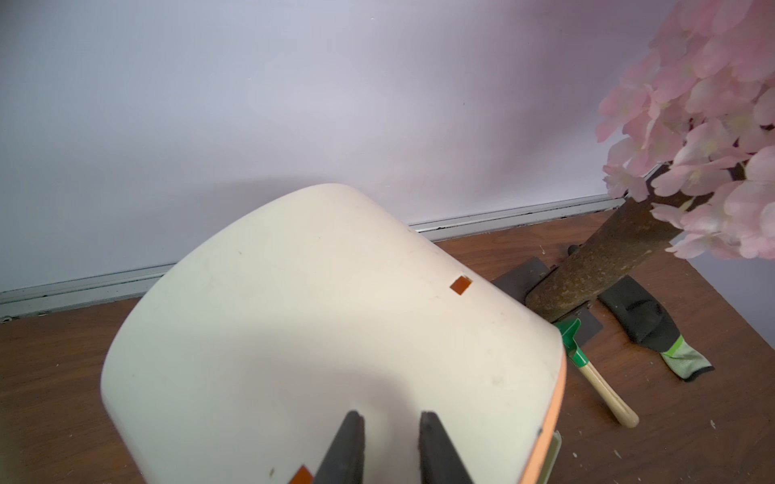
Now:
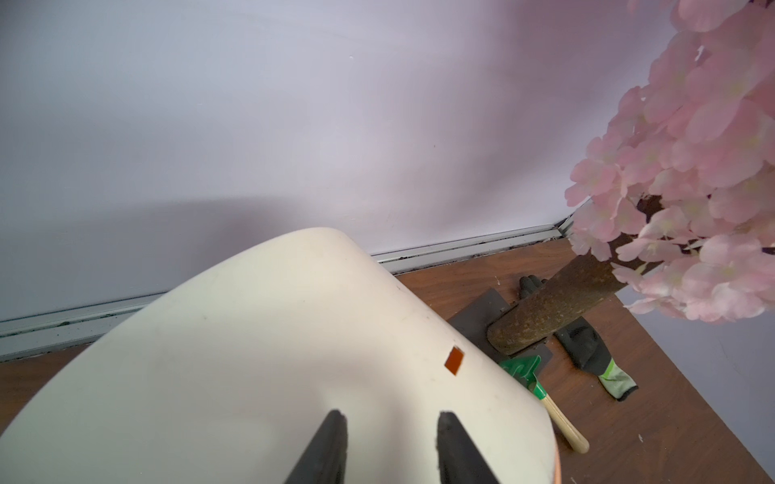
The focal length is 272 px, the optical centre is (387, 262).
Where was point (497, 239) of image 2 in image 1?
[546, 210]
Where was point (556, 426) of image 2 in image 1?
[598, 396]
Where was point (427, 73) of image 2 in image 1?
[448, 26]
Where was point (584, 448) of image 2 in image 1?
[632, 422]
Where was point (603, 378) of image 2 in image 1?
[667, 355]
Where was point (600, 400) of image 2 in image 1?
[661, 379]
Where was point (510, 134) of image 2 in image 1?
[548, 84]
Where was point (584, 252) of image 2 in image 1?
[622, 196]
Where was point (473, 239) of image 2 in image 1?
[519, 210]
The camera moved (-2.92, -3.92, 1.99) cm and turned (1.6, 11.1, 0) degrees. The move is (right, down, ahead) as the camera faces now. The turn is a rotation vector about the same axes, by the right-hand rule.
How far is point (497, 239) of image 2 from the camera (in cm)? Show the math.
In image 1: (546, 210)
Lens distortion: small
With the camera's turn undone = (546, 210) rotated by (-1.6, -11.1, 0) degrees = (481, 222)
Parallax in y = 222 - 239 = -17 px
Pixels from centre = 222 - 262 = -40 px
Depth = (focal length * move down - pixels from centre * move ahead) / parallax = (272 * (-3.92) - (-40) * 1.99) / (-17) = (-1066.24 - (-79.6)) / (-17) = -986.64 / (-17) = 58.0 cm
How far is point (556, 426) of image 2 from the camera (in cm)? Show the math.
In image 1: (598, 396)
Lens distortion: small, but non-square pixels can throw off triangulation
Depth: about 39.5 cm
